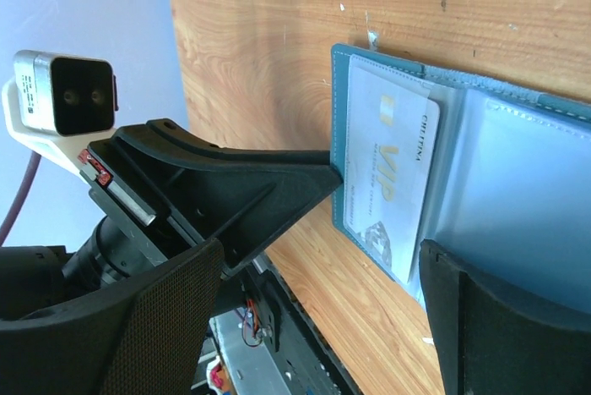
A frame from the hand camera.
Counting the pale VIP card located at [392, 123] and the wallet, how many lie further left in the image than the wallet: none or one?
One.

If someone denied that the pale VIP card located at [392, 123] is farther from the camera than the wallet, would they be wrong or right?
Wrong.

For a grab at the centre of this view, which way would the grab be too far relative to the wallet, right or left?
Left.

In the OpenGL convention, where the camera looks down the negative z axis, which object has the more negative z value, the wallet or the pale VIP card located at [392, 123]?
The pale VIP card.

